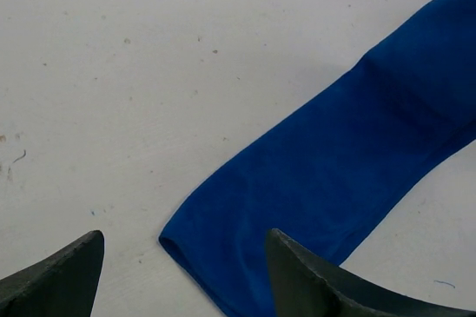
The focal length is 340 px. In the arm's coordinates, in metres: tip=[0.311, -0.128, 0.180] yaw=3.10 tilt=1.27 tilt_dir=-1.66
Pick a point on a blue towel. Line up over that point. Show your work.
Blue towel: at (326, 175)
Spot straight below the gripper: (162, 284)
Gap right in the picture ≈ 0.172 m
Gap up in the picture ≈ 0.118 m
Picture right, in the arm's axes = (cos(yaw), sin(yaw)) = (cos(3.10), sin(3.10)) = (-0.999, 0.042)
Picture up, in the arm's axes = (-sin(yaw), cos(yaw)) = (-0.042, -0.999)
Move = gap right · picture right + gap up · picture up = 0.172 · (-0.999, 0.042) + 0.118 · (-0.042, -0.999) = (-0.177, -0.111) m
New position = tip + move = (0.311, -0.128) + (-0.177, -0.111) = (0.134, -0.239) m
Length of the move = √((-0.177)² + (-0.111)²) = 0.209 m
Already lined up (within 0.02 m)? 0.209 ≥ 0.02, so no
